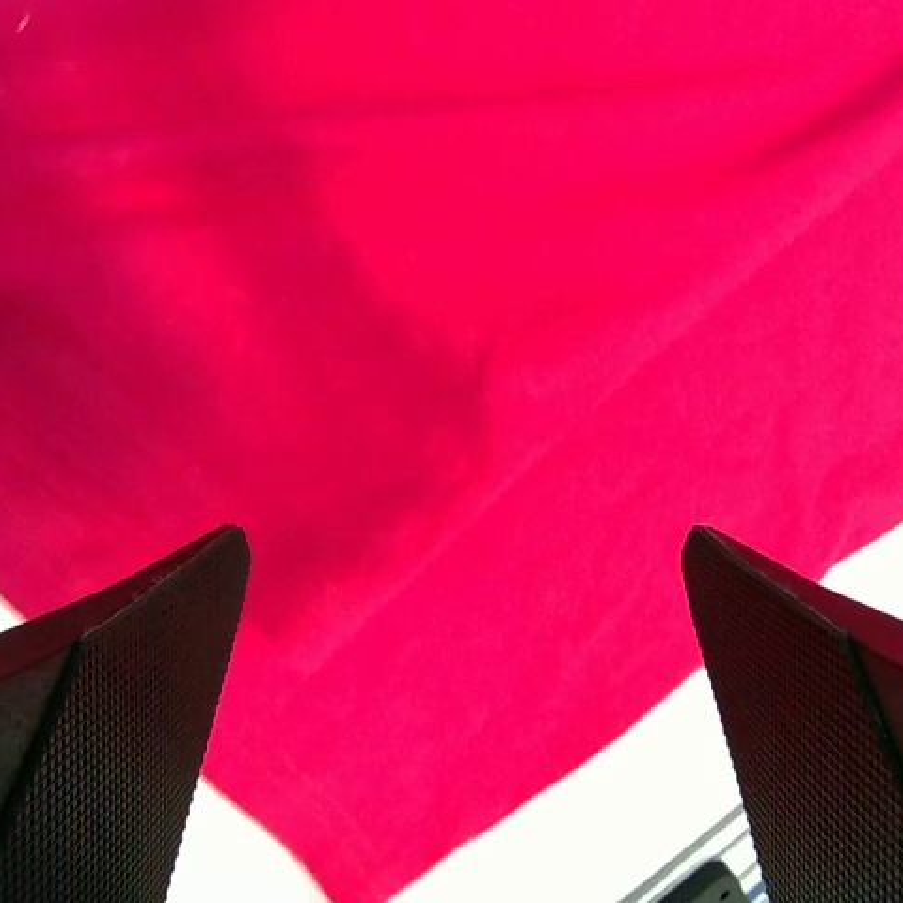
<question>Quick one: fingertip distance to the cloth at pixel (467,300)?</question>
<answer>Approximately 79 mm.</answer>
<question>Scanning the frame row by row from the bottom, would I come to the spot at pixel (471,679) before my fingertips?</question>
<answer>Yes.</answer>
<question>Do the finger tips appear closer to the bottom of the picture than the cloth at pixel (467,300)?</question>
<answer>Yes.</answer>
